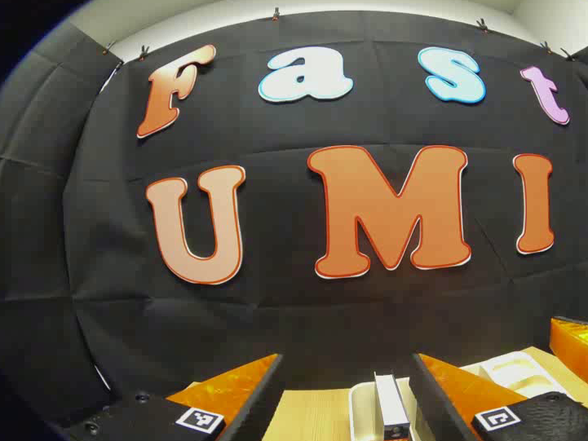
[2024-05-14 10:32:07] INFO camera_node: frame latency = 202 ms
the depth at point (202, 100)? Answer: 67.3 centimeters.
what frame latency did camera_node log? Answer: The logged frame latency was 202 ms.
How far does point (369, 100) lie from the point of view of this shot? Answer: 59.6 centimeters.
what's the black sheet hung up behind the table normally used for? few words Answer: As a backdrop
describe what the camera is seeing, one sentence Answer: A wide-angle view of a gripper with orange and black fingers carrying square markers, over a light wooden surface with white trays, facing a black backdrop with cutout letters spelling "Fast UMI".
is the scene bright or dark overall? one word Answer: Bright
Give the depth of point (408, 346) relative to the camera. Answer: 56.2 centimeters.
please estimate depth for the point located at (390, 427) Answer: 20.5 centimeters.
